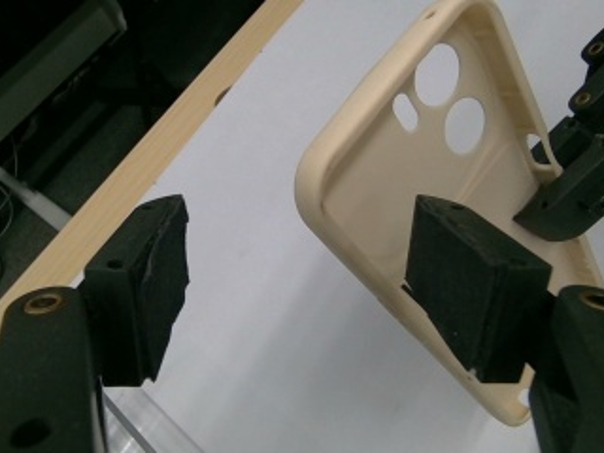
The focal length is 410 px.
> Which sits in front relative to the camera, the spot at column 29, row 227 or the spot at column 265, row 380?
Looks like the spot at column 265, row 380.
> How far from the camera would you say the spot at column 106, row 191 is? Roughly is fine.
Roughly 18 inches.
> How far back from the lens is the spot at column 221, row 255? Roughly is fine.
It's 13 inches away.
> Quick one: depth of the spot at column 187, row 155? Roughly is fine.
About 16 inches.
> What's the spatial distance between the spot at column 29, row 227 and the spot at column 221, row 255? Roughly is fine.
I'd say 57 inches.
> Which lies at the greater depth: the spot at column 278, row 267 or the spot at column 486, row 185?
The spot at column 278, row 267.
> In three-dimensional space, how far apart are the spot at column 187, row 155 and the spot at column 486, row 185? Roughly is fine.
I'd say 13 inches.
